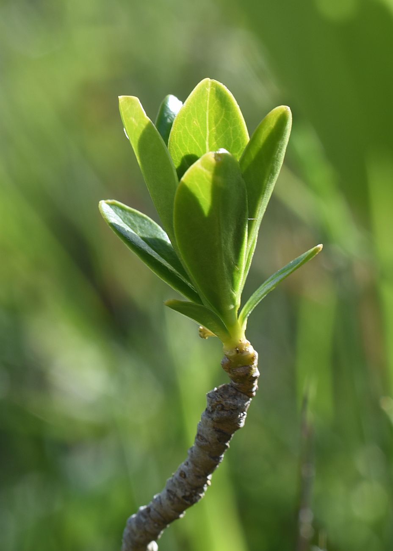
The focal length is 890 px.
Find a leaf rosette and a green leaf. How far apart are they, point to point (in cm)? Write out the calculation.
Leaf rosette: at (203, 201), depth ≈ 16.1 cm
Green leaf: at (213, 229), depth ≈ 16.4 cm
Difference across the image ≈ 0.5 cm
Depth difference = 16.4 - 16.1 = 0.3 cm
Total distance = √(difference across the image² + depth difference²) = √(0.5² + 0.3²) = 0.6 cm
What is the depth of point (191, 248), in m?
0.17
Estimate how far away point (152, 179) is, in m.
0.17
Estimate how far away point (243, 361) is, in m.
0.17
